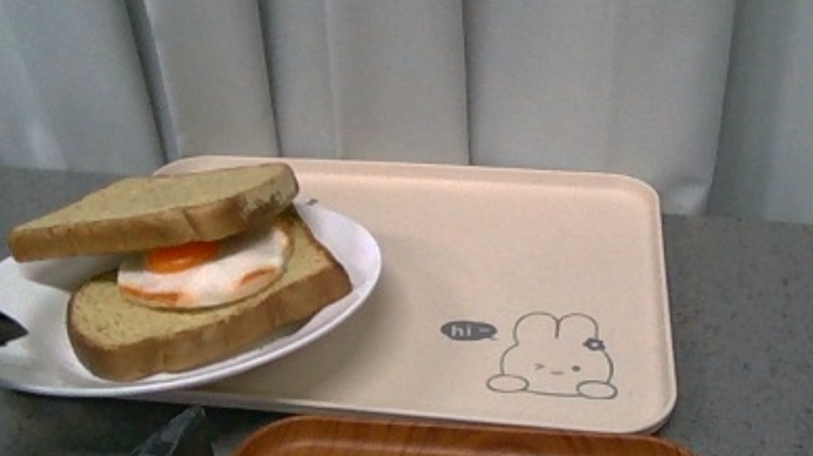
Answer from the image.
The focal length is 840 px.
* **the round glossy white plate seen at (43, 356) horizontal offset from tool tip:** 241 millimetres left
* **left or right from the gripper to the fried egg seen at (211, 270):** Left
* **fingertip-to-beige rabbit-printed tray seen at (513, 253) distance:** 446 millimetres
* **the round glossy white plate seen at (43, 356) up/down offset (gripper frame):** 210 millimetres down
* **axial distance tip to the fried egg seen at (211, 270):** 279 millimetres
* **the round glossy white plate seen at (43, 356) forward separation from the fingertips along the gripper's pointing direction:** 281 millimetres
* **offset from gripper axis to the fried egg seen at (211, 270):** 140 millimetres left, 153 millimetres down
